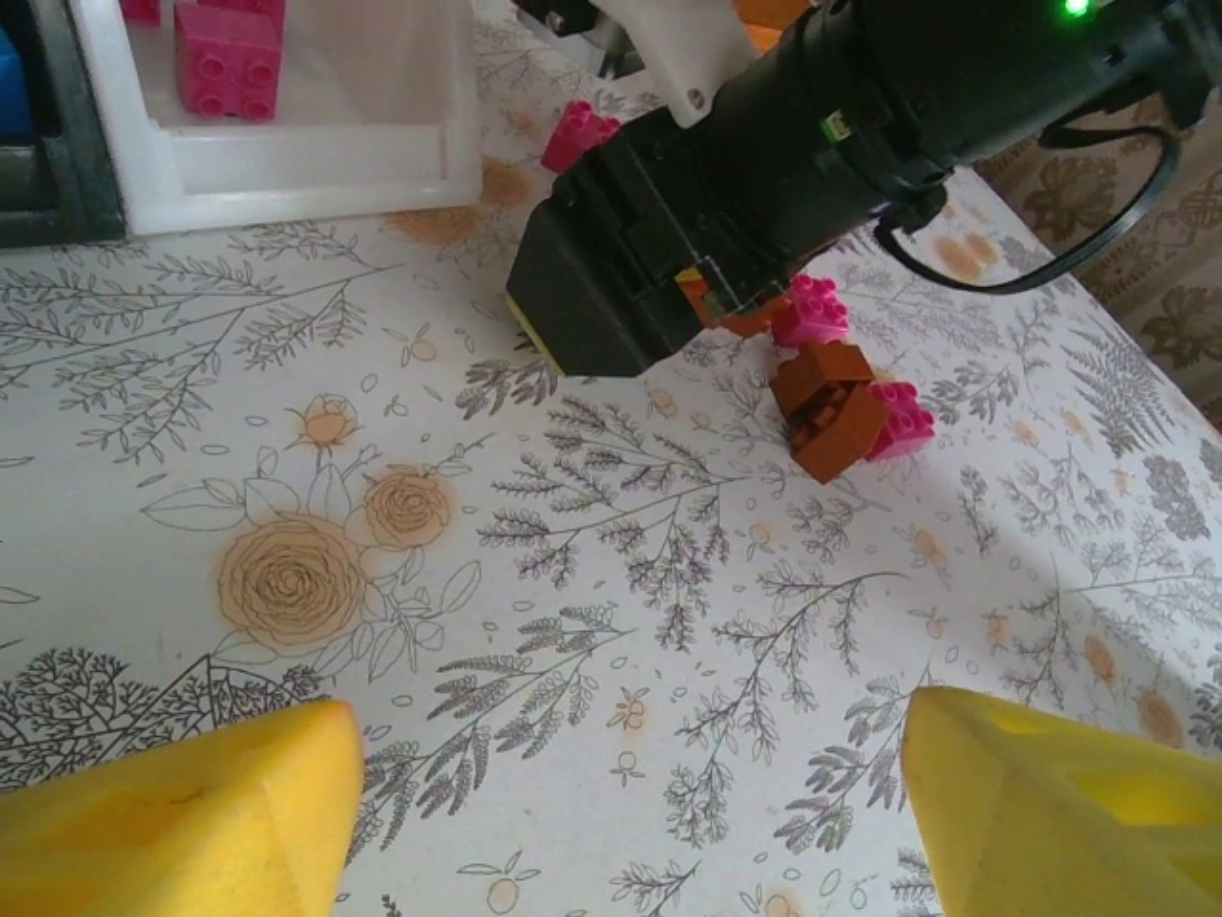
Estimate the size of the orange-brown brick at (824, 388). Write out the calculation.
Physical size: about 5.7 cm
Edge pixels: (809, 342), (850, 465)
Apparent size = sqrt((850 - 809)^2 + (465 - 342)^2) = 130 px
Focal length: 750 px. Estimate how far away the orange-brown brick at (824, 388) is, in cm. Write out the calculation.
Depth = focal length * physical size / apparent size = 750 * 5.7 / 130 = 32.9 cm
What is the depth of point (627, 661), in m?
0.246
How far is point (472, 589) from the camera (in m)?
0.235
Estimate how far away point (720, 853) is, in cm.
22.7
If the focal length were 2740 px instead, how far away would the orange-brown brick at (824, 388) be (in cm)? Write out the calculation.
Depth = focal length * physical size / apparent size = 2740 * 5.7 / 130 = 120.1 cm
